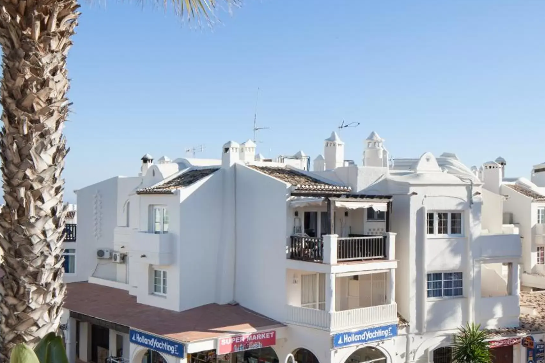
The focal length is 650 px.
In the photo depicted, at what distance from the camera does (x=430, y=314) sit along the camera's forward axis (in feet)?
85.9

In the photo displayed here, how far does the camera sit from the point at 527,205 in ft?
127

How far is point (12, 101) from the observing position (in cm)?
663

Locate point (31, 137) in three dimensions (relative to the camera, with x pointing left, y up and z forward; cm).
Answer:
(245, 45, 654)

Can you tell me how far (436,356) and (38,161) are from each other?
23.0 metres

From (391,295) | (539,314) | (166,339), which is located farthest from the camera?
(539,314)

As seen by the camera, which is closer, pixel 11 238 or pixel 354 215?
pixel 11 238

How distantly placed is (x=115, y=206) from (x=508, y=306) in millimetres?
19233

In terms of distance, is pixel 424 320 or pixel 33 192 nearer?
pixel 33 192

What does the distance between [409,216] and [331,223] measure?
3.88m

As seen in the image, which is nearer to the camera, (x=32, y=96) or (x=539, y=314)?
(x=32, y=96)

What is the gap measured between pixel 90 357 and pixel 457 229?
59.3 feet

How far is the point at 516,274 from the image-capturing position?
92.5ft

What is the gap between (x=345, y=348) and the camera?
76.3 feet

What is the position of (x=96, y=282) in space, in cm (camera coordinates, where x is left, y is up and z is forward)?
(892, -511, 3263)

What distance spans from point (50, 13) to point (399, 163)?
29.4 m

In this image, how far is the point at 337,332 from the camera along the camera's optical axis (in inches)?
901

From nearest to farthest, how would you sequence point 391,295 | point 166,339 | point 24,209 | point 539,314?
1. point 24,209
2. point 166,339
3. point 391,295
4. point 539,314

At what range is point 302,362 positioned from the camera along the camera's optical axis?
2440 centimetres

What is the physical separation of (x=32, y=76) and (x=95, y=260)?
28.2 m

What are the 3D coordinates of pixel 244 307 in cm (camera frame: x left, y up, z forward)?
(118, -524, 2671)

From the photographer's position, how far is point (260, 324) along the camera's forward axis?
24283 mm

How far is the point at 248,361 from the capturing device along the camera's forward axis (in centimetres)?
2606
